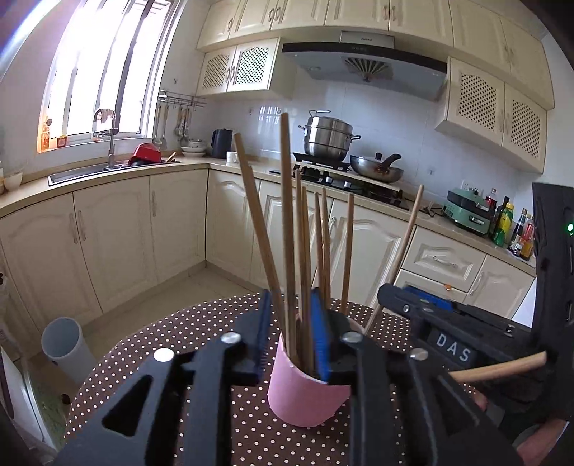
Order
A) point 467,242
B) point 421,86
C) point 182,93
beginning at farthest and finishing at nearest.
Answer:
point 182,93 > point 421,86 > point 467,242

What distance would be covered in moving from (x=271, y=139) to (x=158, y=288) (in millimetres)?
1399

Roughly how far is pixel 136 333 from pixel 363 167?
1.147 meters

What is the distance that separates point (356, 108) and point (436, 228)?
1003 mm

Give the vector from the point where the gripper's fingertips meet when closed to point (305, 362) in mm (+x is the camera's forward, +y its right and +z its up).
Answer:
(14, 12, -55)

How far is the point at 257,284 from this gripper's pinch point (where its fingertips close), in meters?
1.326

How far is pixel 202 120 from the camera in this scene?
165.6 centimetres

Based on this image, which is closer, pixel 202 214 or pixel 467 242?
pixel 467 242

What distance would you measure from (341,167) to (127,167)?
129.7 cm

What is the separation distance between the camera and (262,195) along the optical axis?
1182 millimetres

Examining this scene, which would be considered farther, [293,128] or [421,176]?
[293,128]

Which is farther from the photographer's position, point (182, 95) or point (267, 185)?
point (182, 95)

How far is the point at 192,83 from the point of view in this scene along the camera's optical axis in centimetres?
138.8

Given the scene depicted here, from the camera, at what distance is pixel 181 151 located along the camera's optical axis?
1574 mm

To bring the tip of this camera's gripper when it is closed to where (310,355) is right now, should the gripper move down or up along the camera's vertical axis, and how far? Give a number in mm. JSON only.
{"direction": "down", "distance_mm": 47}

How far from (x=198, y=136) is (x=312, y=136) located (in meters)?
1.119

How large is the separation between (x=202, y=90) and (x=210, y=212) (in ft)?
3.573

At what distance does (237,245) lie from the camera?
137.9 cm

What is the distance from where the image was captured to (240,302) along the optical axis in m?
0.344

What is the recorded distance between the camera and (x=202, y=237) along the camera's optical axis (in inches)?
57.43

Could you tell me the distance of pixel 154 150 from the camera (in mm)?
1082

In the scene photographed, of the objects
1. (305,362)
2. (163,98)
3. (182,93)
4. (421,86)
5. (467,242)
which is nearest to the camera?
(305,362)

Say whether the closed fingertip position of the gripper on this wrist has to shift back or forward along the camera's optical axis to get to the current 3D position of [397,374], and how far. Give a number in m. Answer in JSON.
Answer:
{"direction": "back", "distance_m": 0.067}

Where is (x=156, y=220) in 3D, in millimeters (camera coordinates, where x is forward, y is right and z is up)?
(1058, -726, 106)

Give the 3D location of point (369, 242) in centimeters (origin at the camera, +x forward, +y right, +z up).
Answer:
(99.1, 37.8, -1.2)

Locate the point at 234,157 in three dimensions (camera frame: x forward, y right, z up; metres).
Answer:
(1.384, -0.364, 0.552)

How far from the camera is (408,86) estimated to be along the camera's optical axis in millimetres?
984
